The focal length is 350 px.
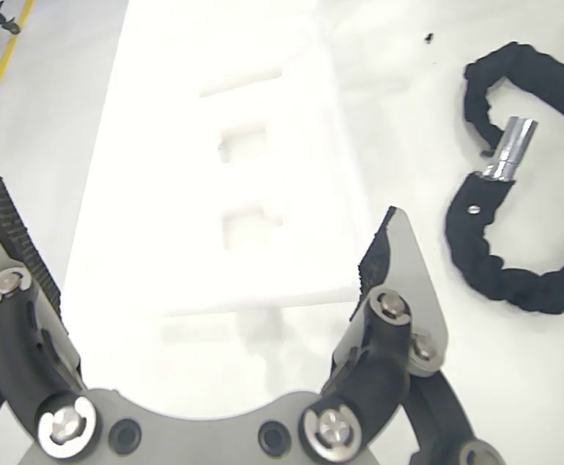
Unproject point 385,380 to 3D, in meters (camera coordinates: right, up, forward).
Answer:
(0.020, -0.029, 0.079)

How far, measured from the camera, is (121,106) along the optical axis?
1.434 ft

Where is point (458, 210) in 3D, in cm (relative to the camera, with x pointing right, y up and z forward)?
(13.5, 1.8, 30.4)

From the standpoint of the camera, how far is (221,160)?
34.2 centimetres

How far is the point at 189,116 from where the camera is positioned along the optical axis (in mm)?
367

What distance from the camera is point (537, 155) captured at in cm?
32.3

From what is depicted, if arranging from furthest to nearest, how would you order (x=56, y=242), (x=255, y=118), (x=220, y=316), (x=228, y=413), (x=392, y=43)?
(x=56, y=242), (x=392, y=43), (x=255, y=118), (x=220, y=316), (x=228, y=413)

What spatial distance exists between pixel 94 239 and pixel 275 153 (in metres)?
0.225

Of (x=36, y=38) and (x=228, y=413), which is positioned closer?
(x=228, y=413)

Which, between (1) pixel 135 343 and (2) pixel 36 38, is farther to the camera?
(2) pixel 36 38

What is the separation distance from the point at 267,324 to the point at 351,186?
0.435 feet

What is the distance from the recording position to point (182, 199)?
0.330m

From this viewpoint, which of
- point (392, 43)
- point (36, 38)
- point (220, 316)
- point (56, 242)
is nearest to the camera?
point (220, 316)

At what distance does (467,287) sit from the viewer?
29.5 cm

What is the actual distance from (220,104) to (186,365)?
10.28 inches

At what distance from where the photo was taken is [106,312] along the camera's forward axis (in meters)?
0.335

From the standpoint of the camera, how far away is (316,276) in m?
0.277

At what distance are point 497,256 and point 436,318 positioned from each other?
0.213 metres

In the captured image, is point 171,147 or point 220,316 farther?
point 171,147

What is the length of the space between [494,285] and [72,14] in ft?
7.794

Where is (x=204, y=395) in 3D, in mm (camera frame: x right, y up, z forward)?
(-63, -134, 295)

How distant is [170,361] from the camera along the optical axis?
1.009 feet

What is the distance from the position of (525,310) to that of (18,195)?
163.7 cm
